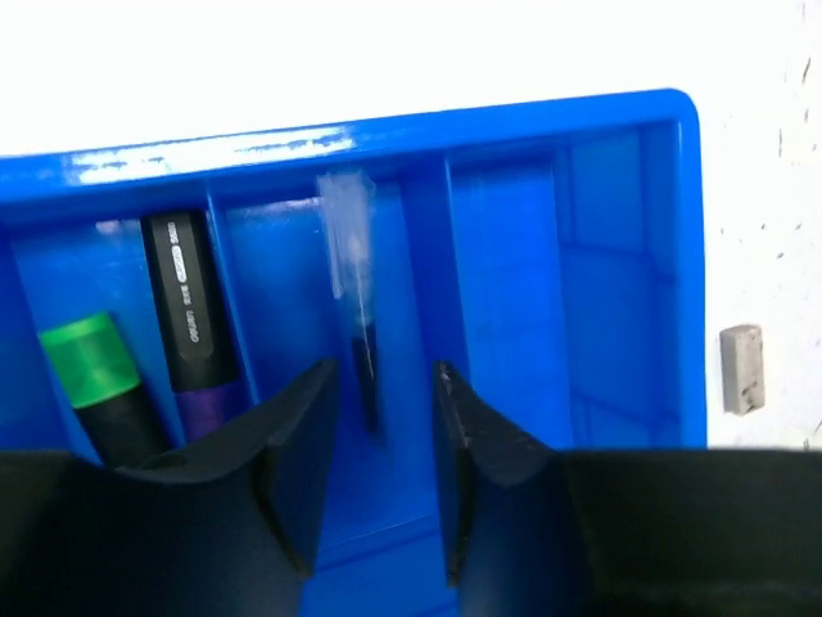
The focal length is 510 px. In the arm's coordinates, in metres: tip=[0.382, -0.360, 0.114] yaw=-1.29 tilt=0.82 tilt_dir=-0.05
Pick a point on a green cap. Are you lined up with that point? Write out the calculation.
Green cap: pixel (93, 363)
Where the gripper would land if lowered vertically: (326, 326)
Gap right in the picture ≈ -0.095 m
Gap up in the picture ≈ -0.008 m
Picture right, in the arm's axes = (cos(yaw), sin(yaw)) = (cos(-1.29), sin(-1.29)) = (0.277, -0.961)
Picture up, in the arm's axes = (-sin(yaw), cos(yaw)) = (0.961, 0.277)
Move = gap right × picture right + gap up × picture up = -0.095 × (0.277, -0.961) + (-0.008) × (0.961, 0.277) = (-0.034, 0.089) m
Target = tip + move = (0.382, -0.360) + (-0.034, 0.089) = (0.348, -0.271) m
Length of the move = √((-0.034)² + 0.089²) = 0.095 m
Lined up (within 0.02 m)? 0.095 ≥ 0.02, so no
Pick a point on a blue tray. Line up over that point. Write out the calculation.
Blue tray: pixel (537, 225)
Where the gripper would land if lowered vertically: (326, 326)
Gap right in the picture ≈ 0.110 m
Gap up in the picture ≈ 0.048 m
Picture right, in the arm's axes = (cos(yaw), sin(yaw)) = (cos(-1.29), sin(-1.29)) = (0.277, -0.961)
Picture up, in the arm's axes = (-sin(yaw), cos(yaw)) = (0.961, 0.277)
Move = gap right × picture right + gap up × picture up = 0.110 × (0.277, -0.961) + 0.048 × (0.961, 0.277) = (0.077, -0.092) m
Target = tip + move = (0.382, -0.360) + (0.077, -0.092) = (0.459, -0.452) m
Length of the move = √(0.077² + (-0.092)²) = 0.120 m
Lined up before moving (within 0.02 m)? 0.120 ≥ 0.02, so no
